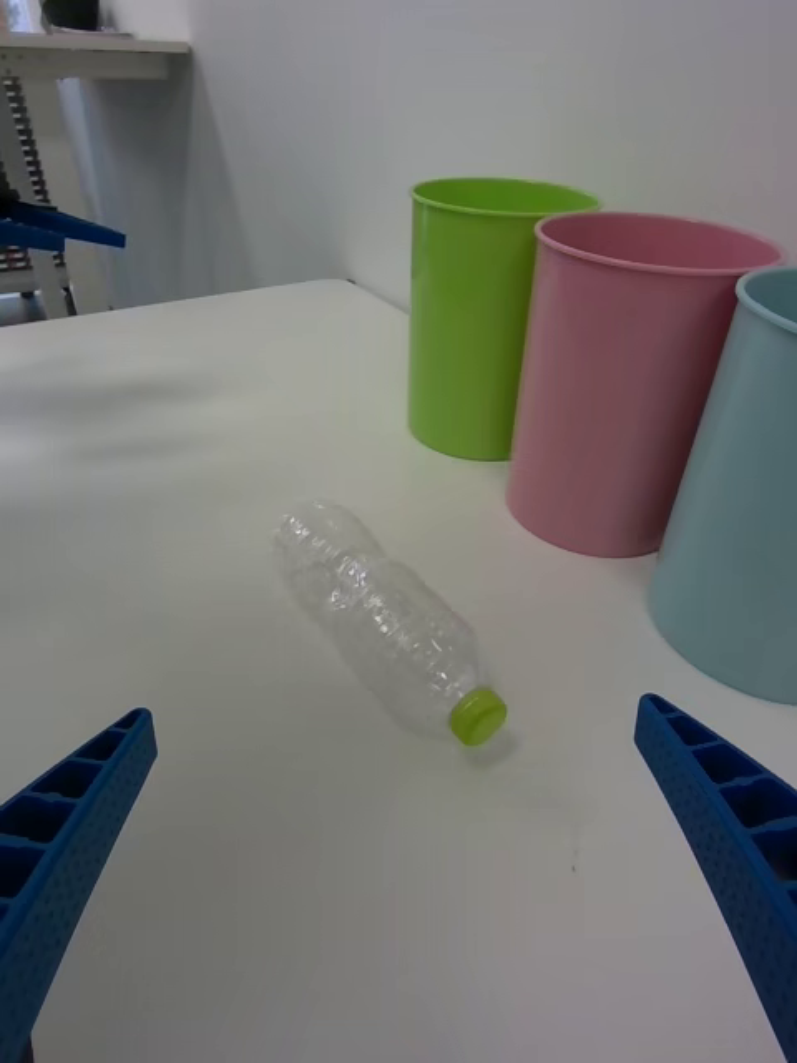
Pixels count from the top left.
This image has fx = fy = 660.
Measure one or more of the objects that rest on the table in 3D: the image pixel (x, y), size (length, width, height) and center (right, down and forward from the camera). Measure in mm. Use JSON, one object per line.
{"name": "clear plastic bottle", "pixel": [400, 638], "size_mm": [217, 52, 56], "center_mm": [-11, 55, 418]}

